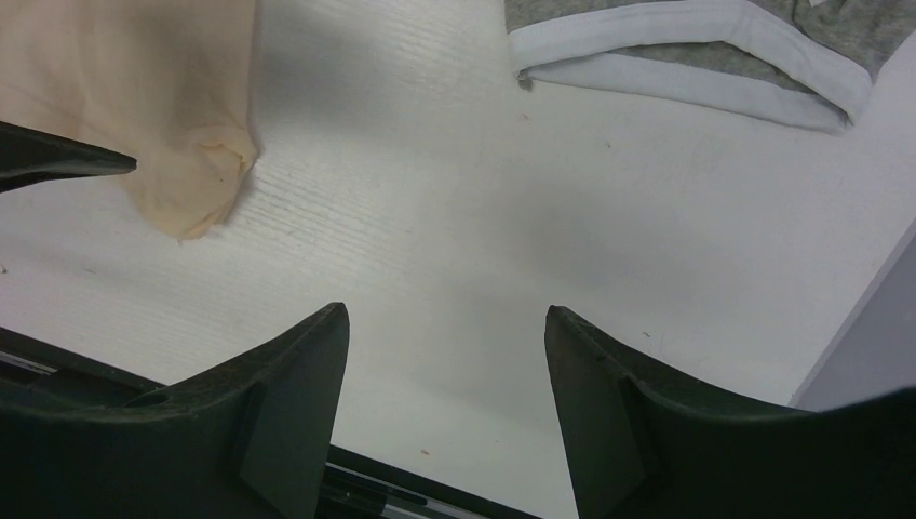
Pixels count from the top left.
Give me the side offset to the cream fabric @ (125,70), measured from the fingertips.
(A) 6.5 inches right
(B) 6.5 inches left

B

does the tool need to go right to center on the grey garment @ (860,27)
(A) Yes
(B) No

A

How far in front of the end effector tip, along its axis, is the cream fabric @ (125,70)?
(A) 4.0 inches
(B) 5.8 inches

B

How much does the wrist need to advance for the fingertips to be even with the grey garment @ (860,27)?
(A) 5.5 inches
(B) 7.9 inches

A

